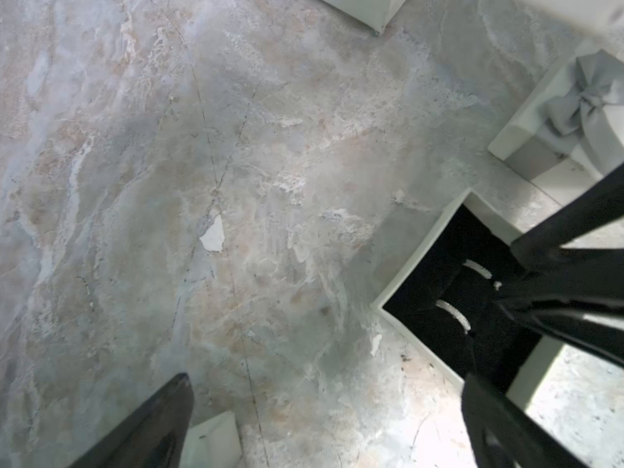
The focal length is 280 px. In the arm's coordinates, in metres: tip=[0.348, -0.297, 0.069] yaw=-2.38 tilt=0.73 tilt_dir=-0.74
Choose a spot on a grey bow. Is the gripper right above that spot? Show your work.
Grey bow: pixel (605, 82)
Where the gripper would land: (333, 352)
Gap right in the image: about 0.154 m
Gap up in the image: about 0.136 m
Image right, in the arm's axes = (cos(yaw), sin(yaw)) = (cos(-2.38), sin(-2.38)) = (-0.724, -0.690)
Image up, in the arm's axes = (-sin(yaw), cos(yaw)) = (0.690, -0.724)
Move = gap right * image right + gap up * image up = 0.154 * (-0.724, -0.690) + 0.136 * (0.690, -0.724) = (-0.018, -0.205) m
Target = tip + move = (0.348, -0.297) + (-0.018, -0.205) = (0.330, -0.502) m
Length of the move = sqrt((-0.018)^2 + (-0.205)^2) = 0.206 m
Lined up (within 0.02 m)? 0.206 >= 0.02, so no
